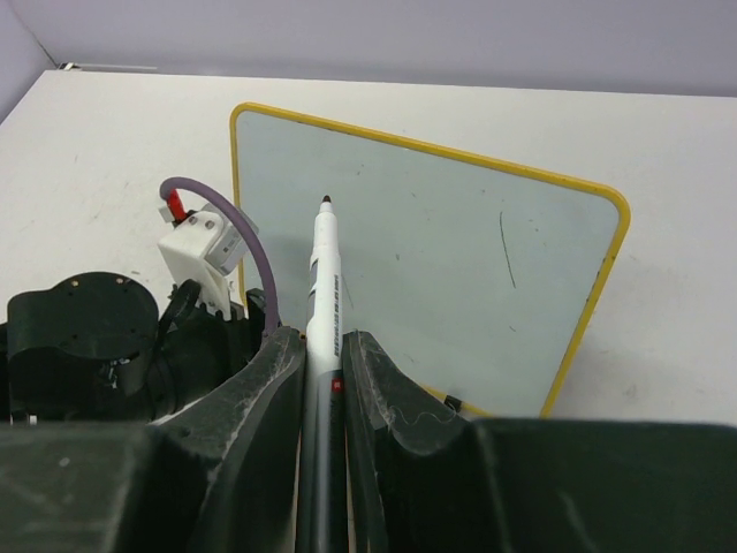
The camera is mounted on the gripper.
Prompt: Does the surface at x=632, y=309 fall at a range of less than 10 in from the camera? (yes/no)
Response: No.

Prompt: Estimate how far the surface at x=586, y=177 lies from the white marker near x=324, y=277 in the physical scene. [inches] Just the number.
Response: 19.6

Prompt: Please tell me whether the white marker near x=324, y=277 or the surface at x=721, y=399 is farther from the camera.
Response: surface at x=721, y=399

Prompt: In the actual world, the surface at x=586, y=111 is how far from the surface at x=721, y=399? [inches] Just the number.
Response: 14.0

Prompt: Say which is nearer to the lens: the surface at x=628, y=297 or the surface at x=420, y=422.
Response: surface at x=420, y=422

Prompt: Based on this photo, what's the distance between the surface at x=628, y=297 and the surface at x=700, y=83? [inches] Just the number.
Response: 12.2

